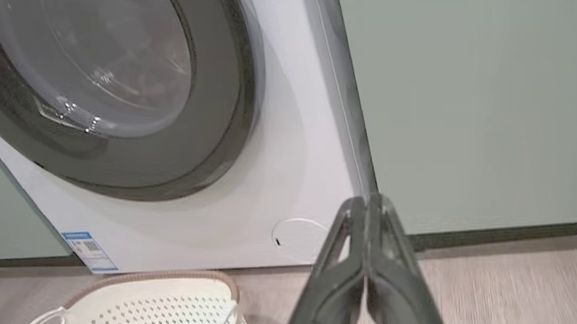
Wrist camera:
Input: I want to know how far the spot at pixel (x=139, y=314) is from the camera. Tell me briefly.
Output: The range from the camera to the spot at pixel (x=139, y=314) is 71.0 centimetres.
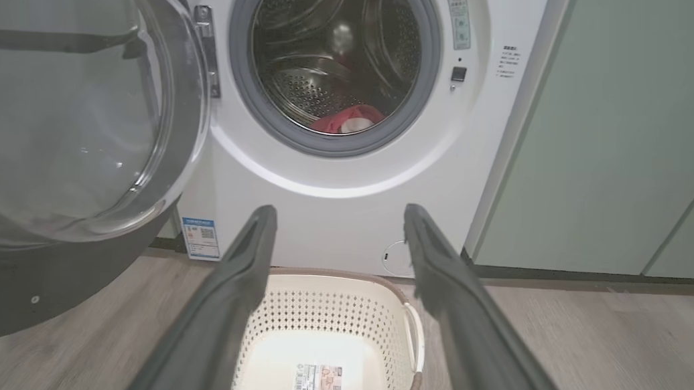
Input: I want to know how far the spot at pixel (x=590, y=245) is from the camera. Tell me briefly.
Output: The range from the camera to the spot at pixel (x=590, y=245) is 70.8 centimetres.
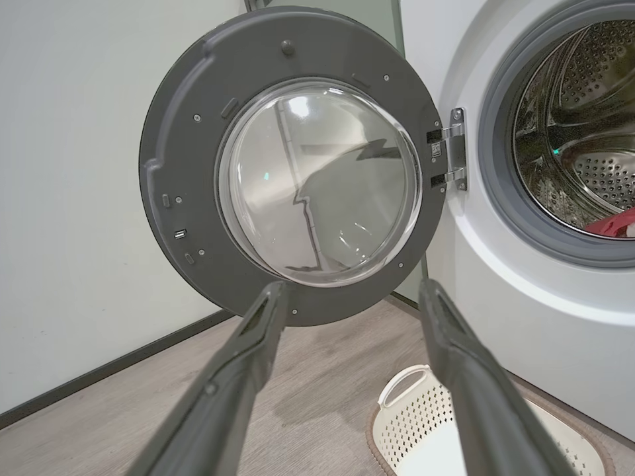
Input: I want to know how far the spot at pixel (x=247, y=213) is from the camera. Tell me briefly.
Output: The range from the camera to the spot at pixel (x=247, y=213) is 43.8 centimetres.
